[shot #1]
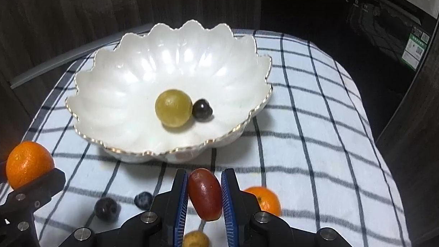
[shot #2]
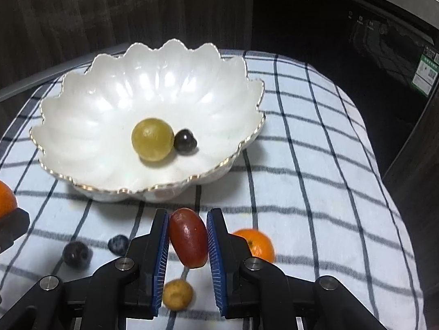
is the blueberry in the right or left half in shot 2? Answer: Left.
